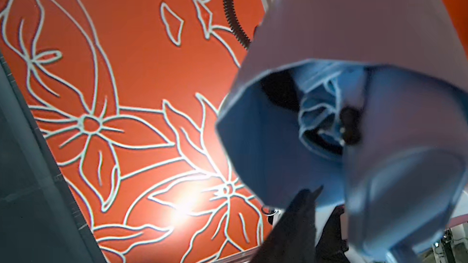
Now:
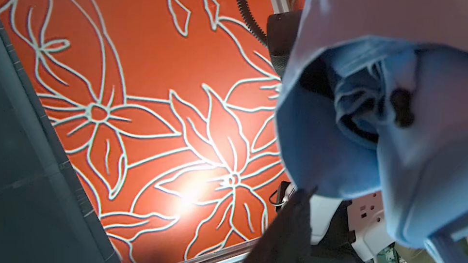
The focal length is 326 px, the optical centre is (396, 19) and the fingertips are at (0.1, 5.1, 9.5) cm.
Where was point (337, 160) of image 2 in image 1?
[305, 173]
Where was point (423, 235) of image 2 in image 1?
[384, 248]
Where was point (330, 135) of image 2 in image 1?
[296, 149]
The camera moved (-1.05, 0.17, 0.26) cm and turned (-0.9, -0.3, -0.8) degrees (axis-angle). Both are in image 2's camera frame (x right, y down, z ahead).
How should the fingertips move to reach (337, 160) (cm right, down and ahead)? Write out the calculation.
In image 1: (305, 173)
Lens distortion: small
With the camera's turn undone = (305, 173) rotated by (0.9, 0.3, 0.8) degrees = (305, 165)
Shift in x = 305 - 337 = -32 px
Pixels from centre = 305 - 396 = -91 px
Depth = (focal length * move right - pixels from centre * move ahead) / shift = (326 * (-1.05) - (-91) * 0.26) / (-32) = (-342.3 - (-23.66)) / (-32) = -318.64 / (-32) = 10.0 cm
Right of the camera ~ -1.8 cm
Down from the camera ~ 4.0 cm
Offset = (right, down, depth) - fingertips = (-1.8, 4.0, 10.0) - (0.1, 5.1, 9.5) = (-1.9, -1.1, 0.5) cm
Between the fingers? maybe
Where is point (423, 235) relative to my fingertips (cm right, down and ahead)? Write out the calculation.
In image 1: (384, 248)
Lens distortion: small
With the camera's turn undone = (384, 248) rotated by (0.9, 0.3, 0.8) degrees = (383, 240)
Shift in x = 383 - 423 = -40 px
Pixels from centre = 383 - 396 = -13 px
Depth = (focal length * move right - pixels from centre * move ahead) / shift = (326 * (-1.05) - (-13) * 0.26) / (-40) = (-342.3 - (-3.38)) / (-40) = -338.92 / (-40) = 8.5 cm
Right of the camera ~ 0.7 cm
Down from the camera ~ 5.2 cm
Offset = (right, down, depth) - fingertips = (0.7, 5.2, 8.5) - (0.1, 5.1, 9.5) = (0.6, 0.1, -1.0) cm
Between the fingers? yes
